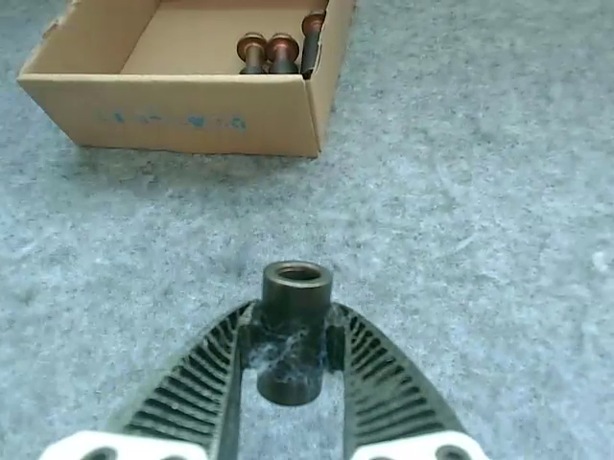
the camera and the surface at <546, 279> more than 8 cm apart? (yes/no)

yes

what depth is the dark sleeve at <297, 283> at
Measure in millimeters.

105

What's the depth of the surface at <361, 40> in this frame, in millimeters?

279

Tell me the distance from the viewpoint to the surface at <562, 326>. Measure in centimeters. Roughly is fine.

17

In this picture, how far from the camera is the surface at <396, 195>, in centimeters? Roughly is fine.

21

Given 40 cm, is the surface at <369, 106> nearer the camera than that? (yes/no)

yes

